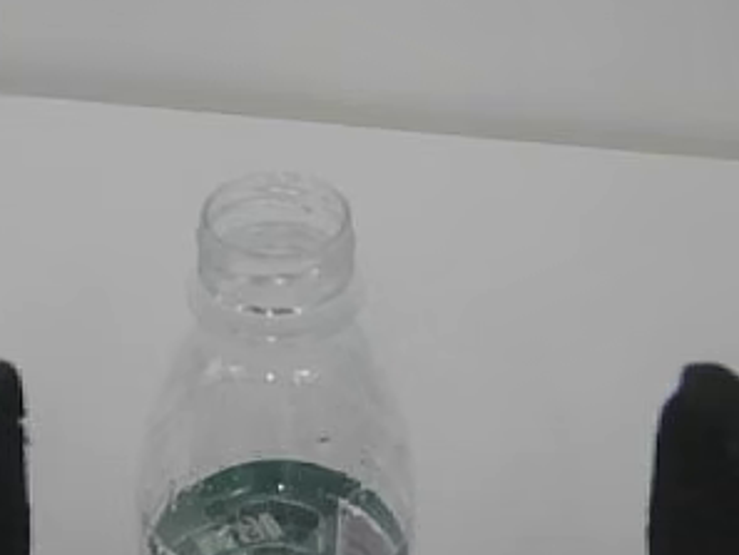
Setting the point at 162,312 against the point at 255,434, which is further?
the point at 162,312

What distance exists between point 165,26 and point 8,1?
0.075 meters

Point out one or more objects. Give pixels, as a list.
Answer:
- Nongfu Spring water bottle (277, 553)

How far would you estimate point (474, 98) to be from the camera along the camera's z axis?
1.855ft

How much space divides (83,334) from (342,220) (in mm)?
249

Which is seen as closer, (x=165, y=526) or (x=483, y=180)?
(x=165, y=526)

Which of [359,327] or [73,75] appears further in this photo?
[73,75]

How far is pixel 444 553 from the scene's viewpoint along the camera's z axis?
0.385 m

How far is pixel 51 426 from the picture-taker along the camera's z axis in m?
0.418

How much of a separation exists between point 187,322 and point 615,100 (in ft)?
0.752

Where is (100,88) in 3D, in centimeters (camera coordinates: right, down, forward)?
(-13.1, -9.2, 58.6)

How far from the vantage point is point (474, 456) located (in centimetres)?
41.5

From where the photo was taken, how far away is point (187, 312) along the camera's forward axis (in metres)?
0.464

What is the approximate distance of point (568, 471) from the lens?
16.21 inches

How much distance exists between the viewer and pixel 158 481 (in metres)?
0.258

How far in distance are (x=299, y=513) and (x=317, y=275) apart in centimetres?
5.8

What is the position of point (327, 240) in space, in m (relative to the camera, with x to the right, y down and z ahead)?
(-0.008, -0.007, 0.223)

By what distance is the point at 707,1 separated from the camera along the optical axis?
51.9cm
